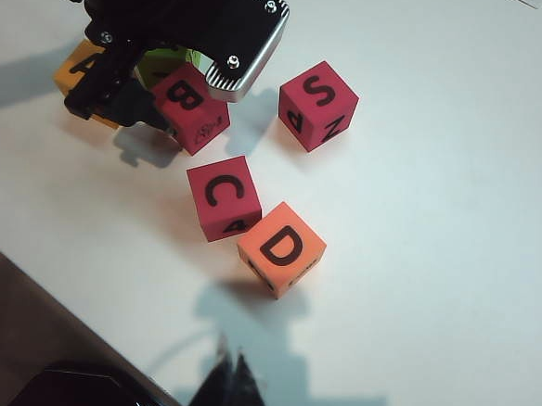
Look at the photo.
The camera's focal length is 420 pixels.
Along the viewing direction, how far away is the point at column 45, row 104? Roughly is fine.
Approximately 0.42 m

Along the viewing direction, how far away is the point at column 522, row 244? Roughly is fine.
Approximately 0.38 m

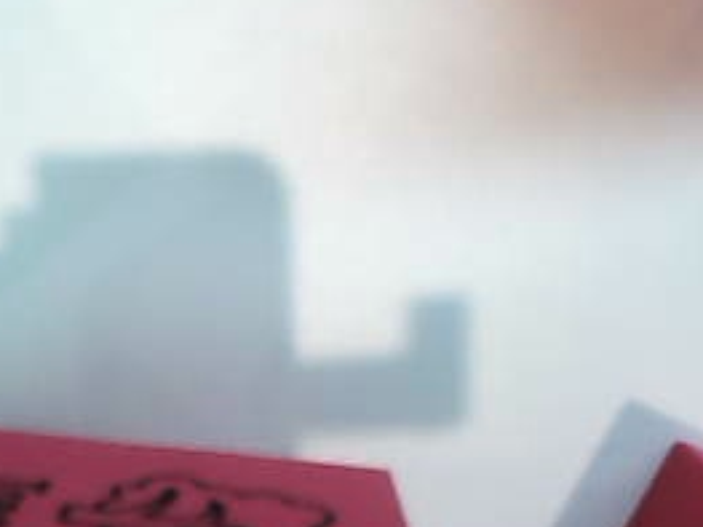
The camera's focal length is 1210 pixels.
Along the viewing direction, how far away is the point at column 487, row 383? Roughly is fine.
Approximately 0.16 m

Along the viewing direction, how far away is the point at column 25, row 258? Roughly is fine.
Approximately 0.14 m

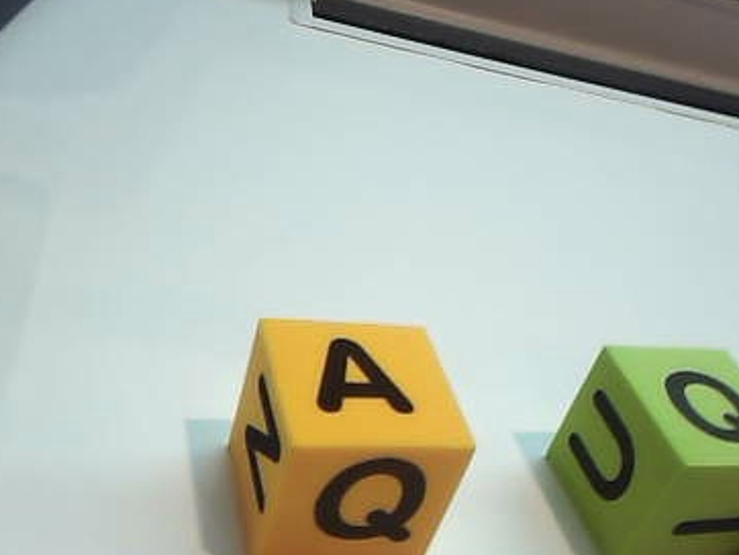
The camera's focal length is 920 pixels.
Along the viewing direction, how far away is the point at column 123, row 451? Roughly is fine.
Approximately 0.27 m

Along the viewing direction, how far away is the point at column 670, row 139? Roughly is fine.
Approximately 0.59 m

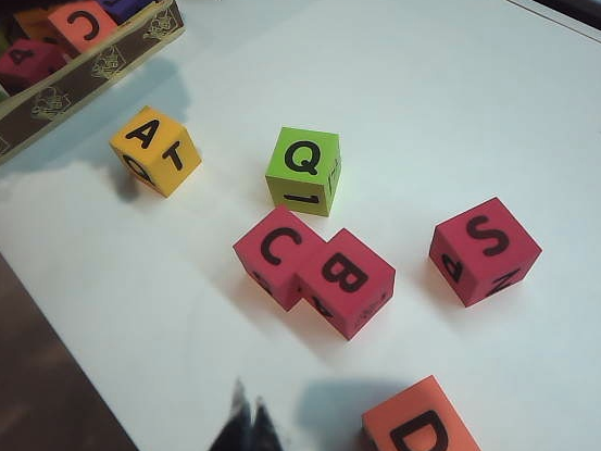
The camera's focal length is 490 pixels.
Along the viewing direction, how far away is the point at column 183, row 166? Roughly is fine.
Approximately 0.46 m

Along the viewing direction, how far away is the point at column 326, row 209? Roughly is fine.
Approximately 0.42 m

